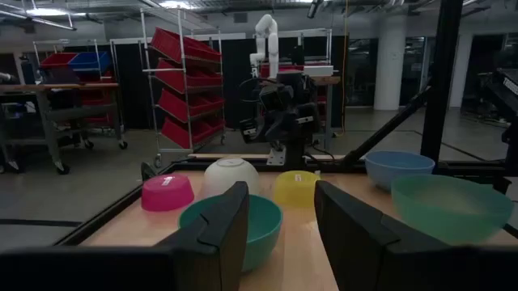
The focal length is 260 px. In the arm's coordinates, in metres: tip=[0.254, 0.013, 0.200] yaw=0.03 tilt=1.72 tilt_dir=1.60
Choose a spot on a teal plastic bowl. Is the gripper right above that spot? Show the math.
Teal plastic bowl: at (265, 213)
Going straight down, the gripper lands: below the picture
Gap right in the picture ≈ -0.005 m
Gap up in the picture ≈ 0.291 m
Picture right, in the arm's axes = (cos(yaw), sin(yaw)) = (cos(0.03), sin(0.03)) = (1.000, 0.030)
Picture up, in the arm's axes = (-sin(yaw), cos(yaw)) = (-0.030, 1.000)
Move = gap right * picture right + gap up * picture up = -0.005 * (1.000, 0.030) + 0.291 * (-0.030, 1.000) = (-0.014, 0.291) m
Goal = tip + move = (0.254, 0.013) + (-0.014, 0.291) = (0.240, 0.304) m
Length of the move = sqrt((-0.014)^2 + 0.291^2) = 0.291 m
Lined up (within 0.02 m)? 0.291 >= 0.02, so no
